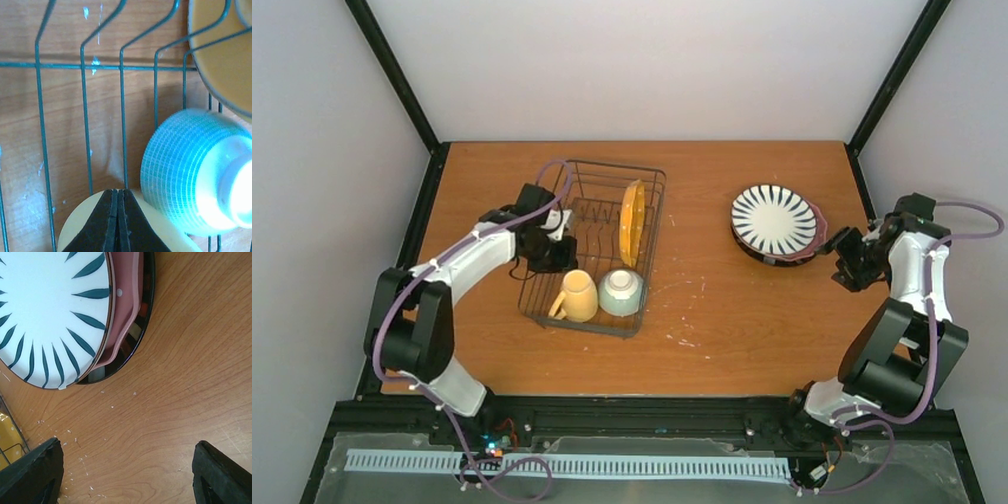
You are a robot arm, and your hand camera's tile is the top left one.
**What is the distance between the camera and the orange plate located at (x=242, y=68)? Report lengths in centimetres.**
13.7 cm.

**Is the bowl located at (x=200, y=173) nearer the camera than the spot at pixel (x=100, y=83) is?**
Yes.

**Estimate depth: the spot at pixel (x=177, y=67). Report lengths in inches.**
7.6 in.

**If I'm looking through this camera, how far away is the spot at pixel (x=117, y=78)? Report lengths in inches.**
6.7 in.

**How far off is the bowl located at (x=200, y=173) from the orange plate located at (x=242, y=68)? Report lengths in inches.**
2.9 in.

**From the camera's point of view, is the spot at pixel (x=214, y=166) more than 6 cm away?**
Yes.

